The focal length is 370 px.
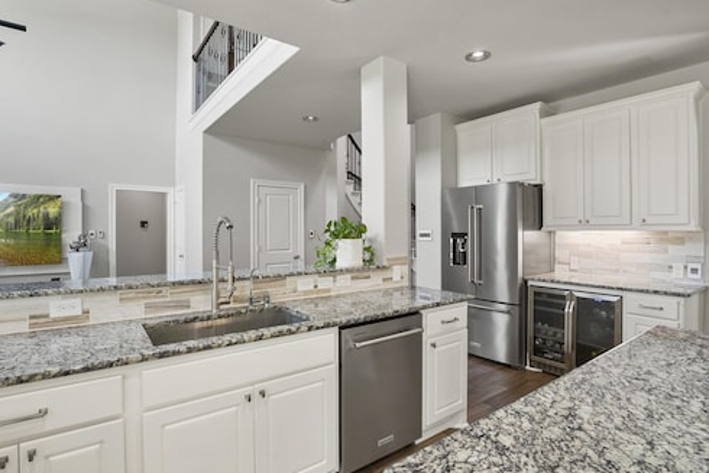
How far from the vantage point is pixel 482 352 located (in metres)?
3.81

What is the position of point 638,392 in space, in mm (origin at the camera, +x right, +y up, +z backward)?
(747, -409, -1008)

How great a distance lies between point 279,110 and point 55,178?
3576 mm

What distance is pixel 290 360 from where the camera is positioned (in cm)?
174

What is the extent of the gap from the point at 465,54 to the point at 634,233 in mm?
2284

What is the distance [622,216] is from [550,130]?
1.01 metres

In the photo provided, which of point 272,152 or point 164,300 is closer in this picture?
point 164,300

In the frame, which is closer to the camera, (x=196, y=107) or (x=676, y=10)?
(x=676, y=10)

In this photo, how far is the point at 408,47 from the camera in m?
2.66

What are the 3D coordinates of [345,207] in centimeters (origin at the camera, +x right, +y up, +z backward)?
(-18, 55, -682)

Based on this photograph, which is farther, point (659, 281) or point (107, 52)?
point (107, 52)

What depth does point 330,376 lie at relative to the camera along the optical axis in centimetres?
188

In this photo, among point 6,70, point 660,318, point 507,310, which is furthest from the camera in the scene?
point 6,70

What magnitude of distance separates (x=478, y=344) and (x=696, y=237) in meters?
2.03

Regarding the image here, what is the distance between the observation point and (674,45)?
2729 millimetres

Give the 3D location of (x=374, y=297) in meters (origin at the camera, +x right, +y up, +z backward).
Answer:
(0.13, -0.41, -2.52)

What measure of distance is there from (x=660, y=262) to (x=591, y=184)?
2.91ft

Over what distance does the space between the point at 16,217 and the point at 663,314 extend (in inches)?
276

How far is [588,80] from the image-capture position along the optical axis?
10.8 feet

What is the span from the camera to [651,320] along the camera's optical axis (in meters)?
2.90

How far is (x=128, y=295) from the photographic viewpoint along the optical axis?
6.07ft

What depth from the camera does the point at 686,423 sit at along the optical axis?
2.79 ft

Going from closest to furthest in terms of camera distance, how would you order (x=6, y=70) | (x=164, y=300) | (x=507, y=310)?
1. (x=164, y=300)
2. (x=507, y=310)
3. (x=6, y=70)
